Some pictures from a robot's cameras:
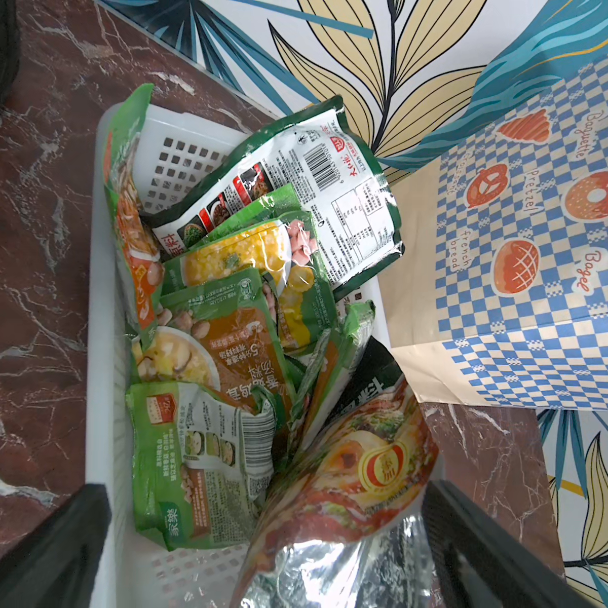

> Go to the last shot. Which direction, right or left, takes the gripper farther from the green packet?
Right.
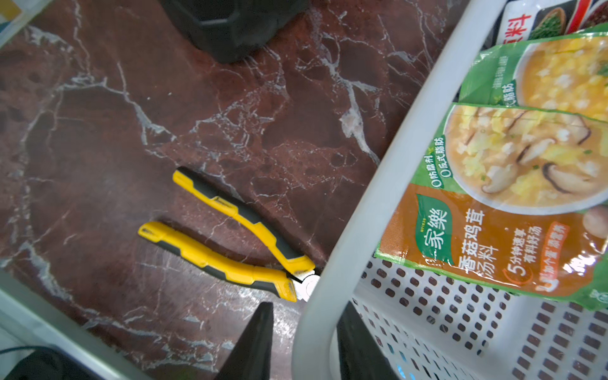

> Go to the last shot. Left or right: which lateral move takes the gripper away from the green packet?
Left.
